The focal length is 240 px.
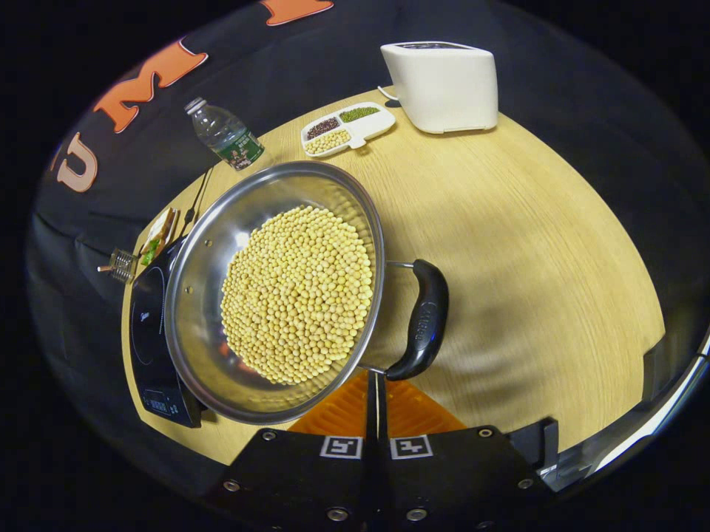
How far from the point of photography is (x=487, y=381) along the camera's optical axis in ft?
0.445

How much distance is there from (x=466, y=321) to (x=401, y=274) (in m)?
0.066

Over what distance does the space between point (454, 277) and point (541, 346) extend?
94 millimetres

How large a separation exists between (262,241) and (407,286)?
0.161m

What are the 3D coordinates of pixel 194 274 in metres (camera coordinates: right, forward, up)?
(-0.191, 0.244, -0.006)

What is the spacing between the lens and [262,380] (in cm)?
18.4

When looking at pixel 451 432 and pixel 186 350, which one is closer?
pixel 451 432

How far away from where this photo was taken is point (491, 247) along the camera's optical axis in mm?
177

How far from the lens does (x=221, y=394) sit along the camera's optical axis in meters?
0.163

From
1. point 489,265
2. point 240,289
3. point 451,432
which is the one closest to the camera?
point 451,432

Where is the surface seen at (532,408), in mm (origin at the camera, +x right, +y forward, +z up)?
(129, 110, -114)

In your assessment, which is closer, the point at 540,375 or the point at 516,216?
the point at 540,375

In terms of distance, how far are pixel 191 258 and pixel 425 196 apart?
0.269 meters

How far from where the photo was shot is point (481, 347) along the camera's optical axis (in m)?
0.149

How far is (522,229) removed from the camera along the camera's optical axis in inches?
6.79

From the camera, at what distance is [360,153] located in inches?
11.24

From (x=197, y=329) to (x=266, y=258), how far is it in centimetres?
12.4

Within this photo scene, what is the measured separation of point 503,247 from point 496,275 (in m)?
0.029

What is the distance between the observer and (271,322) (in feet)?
0.687

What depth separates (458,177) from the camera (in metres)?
0.217

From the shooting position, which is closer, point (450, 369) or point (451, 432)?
point (451, 432)

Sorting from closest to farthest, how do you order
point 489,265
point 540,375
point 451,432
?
point 451,432 → point 540,375 → point 489,265

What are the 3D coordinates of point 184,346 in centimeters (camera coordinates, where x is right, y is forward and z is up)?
(-18.4, 19.8, -9.0)
